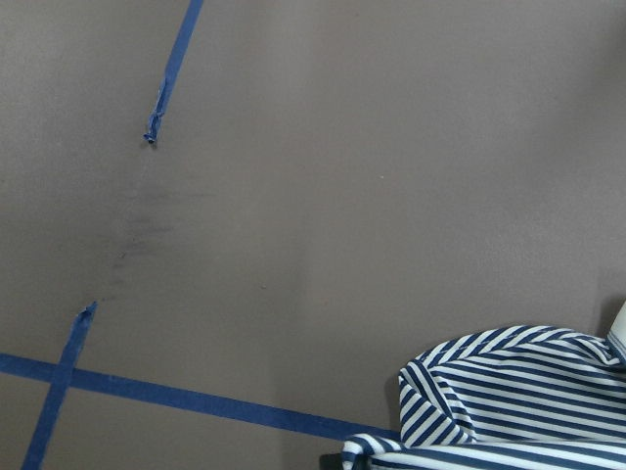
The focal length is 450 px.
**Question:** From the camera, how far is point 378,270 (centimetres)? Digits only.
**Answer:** 27.6

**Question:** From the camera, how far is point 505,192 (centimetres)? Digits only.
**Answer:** 29.6

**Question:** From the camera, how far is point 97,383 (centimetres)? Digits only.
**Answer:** 25.0

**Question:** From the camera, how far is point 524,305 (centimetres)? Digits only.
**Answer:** 27.1

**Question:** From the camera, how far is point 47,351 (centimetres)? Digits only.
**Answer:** 25.5

